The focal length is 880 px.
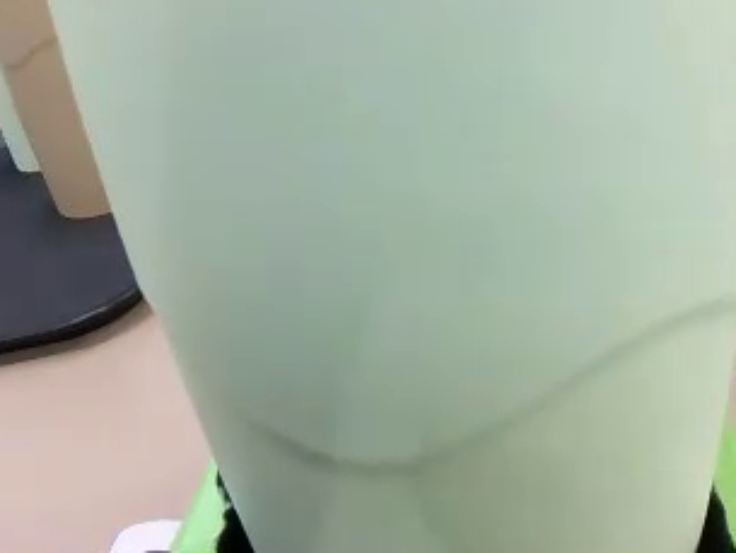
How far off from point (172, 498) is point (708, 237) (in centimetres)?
26.4

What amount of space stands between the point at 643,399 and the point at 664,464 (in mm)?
13

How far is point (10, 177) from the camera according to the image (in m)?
0.615

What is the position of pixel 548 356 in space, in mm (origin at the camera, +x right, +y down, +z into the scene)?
(15, 7, 74)

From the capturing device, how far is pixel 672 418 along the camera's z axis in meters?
0.085

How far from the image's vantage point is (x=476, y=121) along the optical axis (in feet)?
0.200

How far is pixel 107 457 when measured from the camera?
0.330m

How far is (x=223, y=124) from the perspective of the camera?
0.211 feet

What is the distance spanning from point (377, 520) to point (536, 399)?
0.077 feet

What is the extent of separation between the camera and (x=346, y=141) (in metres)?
0.062

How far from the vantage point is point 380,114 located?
0.061m

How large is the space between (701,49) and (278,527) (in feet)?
0.228

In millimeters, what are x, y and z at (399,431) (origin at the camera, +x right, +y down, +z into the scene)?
(3, 14, 80)

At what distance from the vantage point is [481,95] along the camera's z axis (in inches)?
2.36

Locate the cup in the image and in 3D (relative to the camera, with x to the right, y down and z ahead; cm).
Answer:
[459, 230], at (0.7, -0.3, 6.6)

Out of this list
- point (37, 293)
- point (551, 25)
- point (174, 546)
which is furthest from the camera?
point (37, 293)

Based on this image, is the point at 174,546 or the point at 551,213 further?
the point at 174,546

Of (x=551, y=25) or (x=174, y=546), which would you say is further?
(x=174, y=546)
